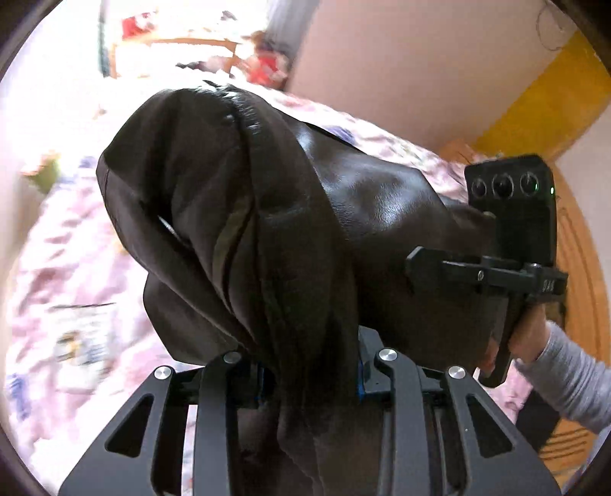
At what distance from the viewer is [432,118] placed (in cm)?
126.7

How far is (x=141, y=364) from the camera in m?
0.30

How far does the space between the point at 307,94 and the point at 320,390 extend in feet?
5.46

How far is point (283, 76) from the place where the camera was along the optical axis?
1.31 m

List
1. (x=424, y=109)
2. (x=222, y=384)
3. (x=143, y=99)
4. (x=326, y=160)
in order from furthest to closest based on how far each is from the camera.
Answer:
(x=424, y=109) > (x=143, y=99) > (x=326, y=160) > (x=222, y=384)

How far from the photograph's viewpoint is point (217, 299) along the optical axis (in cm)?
7.9

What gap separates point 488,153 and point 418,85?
2.354 ft

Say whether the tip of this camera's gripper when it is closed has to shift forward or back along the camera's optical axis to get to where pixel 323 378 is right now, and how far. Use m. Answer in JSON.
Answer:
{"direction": "back", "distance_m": 0.054}

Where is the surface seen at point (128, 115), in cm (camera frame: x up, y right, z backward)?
(44.9, -58.9, -50.0)

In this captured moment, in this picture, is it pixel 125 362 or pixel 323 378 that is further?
pixel 125 362

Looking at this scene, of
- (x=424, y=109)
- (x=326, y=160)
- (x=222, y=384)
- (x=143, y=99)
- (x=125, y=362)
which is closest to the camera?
(x=222, y=384)

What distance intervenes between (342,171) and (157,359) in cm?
41.6

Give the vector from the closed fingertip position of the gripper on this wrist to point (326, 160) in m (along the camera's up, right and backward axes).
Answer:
(0.094, 0.012, -0.014)

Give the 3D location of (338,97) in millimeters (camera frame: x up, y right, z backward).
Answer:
(1013, 202, -1299)

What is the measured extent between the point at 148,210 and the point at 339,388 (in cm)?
10.0

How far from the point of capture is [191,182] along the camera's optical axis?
72 mm

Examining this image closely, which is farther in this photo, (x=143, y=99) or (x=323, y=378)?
(x=143, y=99)

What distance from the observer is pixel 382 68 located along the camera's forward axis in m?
1.05

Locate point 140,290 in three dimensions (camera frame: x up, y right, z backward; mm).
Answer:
(-72, -315, -357)

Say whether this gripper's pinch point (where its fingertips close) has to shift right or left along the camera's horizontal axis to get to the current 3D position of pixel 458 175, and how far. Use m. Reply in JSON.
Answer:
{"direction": "right", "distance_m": 0.718}

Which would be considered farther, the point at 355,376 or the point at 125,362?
the point at 125,362

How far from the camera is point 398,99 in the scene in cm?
121.5

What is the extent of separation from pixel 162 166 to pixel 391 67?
1.56 metres

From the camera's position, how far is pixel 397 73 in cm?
106.4

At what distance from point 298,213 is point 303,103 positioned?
3.016ft

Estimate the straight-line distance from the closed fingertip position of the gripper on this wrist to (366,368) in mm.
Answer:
58

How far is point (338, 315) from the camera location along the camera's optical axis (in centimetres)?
8.0
